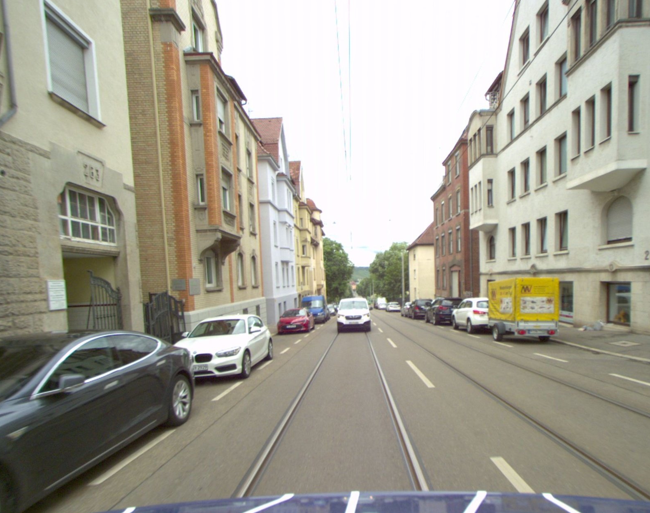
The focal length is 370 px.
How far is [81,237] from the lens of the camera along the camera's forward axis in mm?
9925

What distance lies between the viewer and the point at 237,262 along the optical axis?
65.7ft

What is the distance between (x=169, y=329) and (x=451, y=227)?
87.7ft

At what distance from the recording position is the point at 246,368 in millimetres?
8219

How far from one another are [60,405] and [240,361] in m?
4.88

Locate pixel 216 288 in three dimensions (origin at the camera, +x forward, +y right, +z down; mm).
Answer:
(17355, -4855, 1526)

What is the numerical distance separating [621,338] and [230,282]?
16067 millimetres

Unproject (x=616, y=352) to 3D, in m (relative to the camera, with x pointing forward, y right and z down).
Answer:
(9.52, 8.10, 2.65)

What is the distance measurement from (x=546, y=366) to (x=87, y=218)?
456 inches

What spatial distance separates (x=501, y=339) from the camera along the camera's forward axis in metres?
12.1

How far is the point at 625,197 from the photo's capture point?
11.7 m

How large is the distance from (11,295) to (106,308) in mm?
3401

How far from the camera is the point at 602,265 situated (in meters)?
12.7

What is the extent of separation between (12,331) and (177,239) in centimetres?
732

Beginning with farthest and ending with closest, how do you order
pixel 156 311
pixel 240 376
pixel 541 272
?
pixel 541 272 > pixel 156 311 > pixel 240 376

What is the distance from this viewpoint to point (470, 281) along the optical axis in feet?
96.3

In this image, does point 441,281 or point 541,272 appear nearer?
point 541,272

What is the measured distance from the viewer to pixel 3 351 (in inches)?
266

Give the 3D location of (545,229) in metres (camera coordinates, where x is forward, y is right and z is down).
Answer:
(17.62, 10.69, -1.31)

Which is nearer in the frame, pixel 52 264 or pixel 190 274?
pixel 52 264

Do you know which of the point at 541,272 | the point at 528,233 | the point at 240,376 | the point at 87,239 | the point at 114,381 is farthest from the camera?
the point at 528,233

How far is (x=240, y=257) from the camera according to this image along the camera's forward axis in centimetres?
2126

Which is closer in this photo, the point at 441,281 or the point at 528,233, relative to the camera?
the point at 528,233
